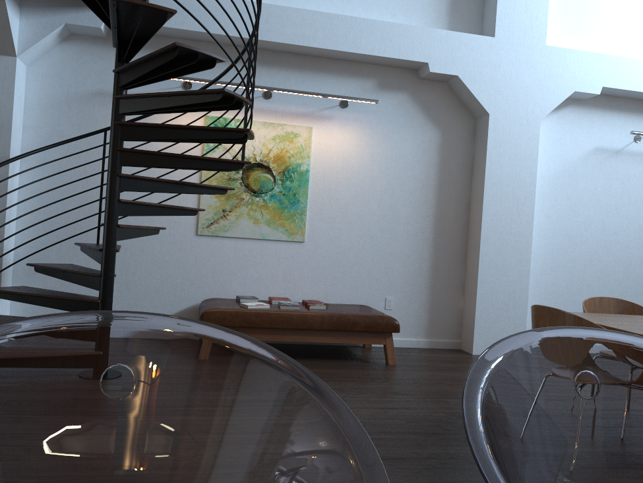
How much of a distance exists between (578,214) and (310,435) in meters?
6.82

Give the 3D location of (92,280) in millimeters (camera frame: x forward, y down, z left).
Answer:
(4358, 292, 1703)

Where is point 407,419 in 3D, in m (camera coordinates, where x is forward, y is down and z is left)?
(3.74, 1.14, -0.55)

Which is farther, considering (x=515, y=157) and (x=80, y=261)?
(x=515, y=157)

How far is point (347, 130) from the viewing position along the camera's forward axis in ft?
20.2

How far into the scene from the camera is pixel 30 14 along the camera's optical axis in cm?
525

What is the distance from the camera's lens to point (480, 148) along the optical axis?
6.30 meters

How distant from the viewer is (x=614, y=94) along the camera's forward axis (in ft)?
22.0

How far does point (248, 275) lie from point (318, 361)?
4.10ft

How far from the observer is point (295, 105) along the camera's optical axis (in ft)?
19.8

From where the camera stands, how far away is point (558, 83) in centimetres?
630

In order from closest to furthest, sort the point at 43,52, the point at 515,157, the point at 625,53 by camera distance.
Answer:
the point at 43,52 < the point at 515,157 < the point at 625,53

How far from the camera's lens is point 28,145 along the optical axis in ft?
18.2

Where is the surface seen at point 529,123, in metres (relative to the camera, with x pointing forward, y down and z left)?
(6.25, -1.26, -2.23)

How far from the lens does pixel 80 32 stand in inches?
218

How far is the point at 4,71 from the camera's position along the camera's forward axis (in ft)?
17.1

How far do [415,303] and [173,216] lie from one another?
2700mm

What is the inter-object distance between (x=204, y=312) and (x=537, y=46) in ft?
14.6

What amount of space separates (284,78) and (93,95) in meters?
1.87

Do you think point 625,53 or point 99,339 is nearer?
point 99,339

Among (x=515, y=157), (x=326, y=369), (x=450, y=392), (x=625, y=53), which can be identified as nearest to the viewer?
(x=450, y=392)

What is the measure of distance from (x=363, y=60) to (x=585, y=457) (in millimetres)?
5707

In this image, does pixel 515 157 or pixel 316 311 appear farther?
pixel 515 157
